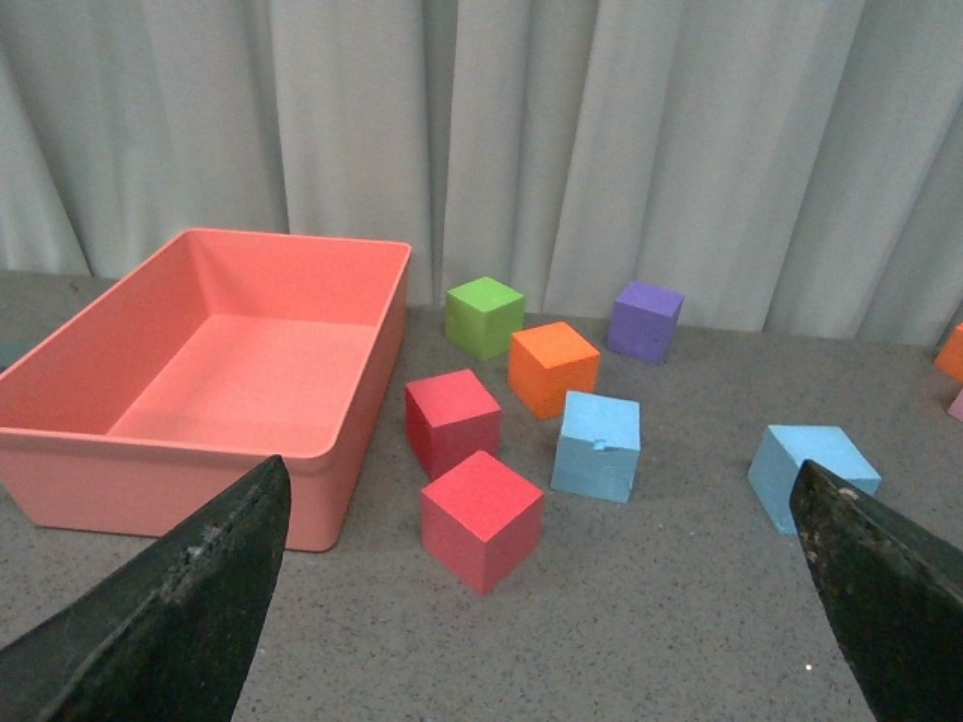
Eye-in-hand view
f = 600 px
The lateral offset of the orange cube near (552, 361) from the gripper fingertips is 5.4 centimetres right.
The orange cube near (552, 361) appears at a camera distance of 53.2 centimetres.
